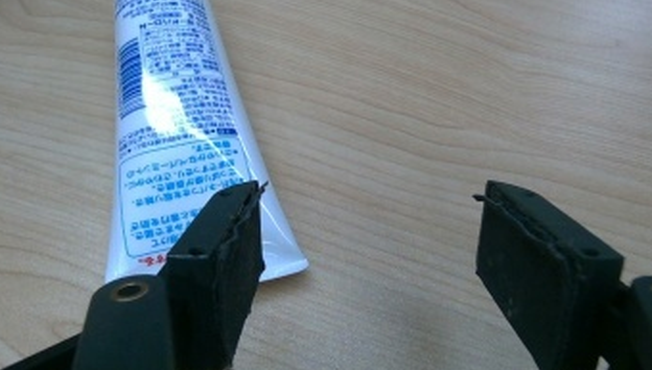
* **further back: the surface at x=125, y=119 or the surface at x=344, y=31:** The surface at x=344, y=31
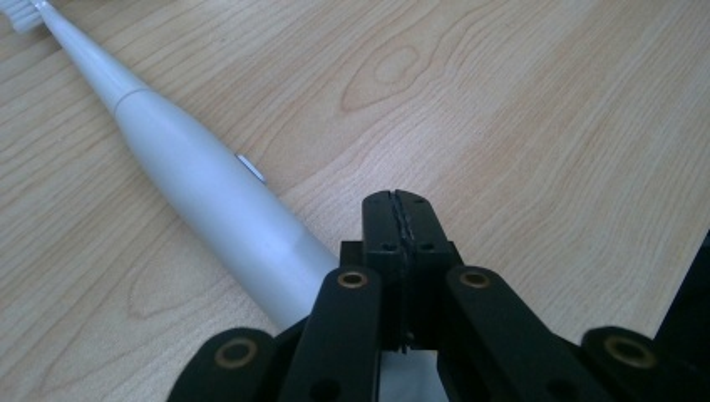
* **further back: the surface at x=305, y=240 or the surface at x=516, y=183:** The surface at x=516, y=183
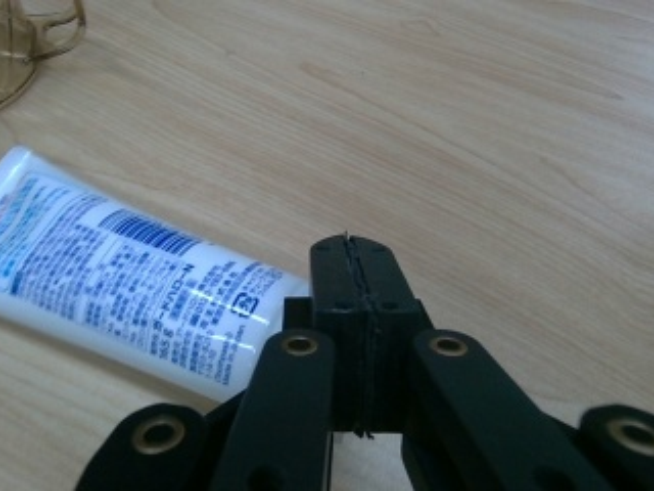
* **further back: the surface at x=313, y=160 or the surface at x=422, y=41:** The surface at x=422, y=41
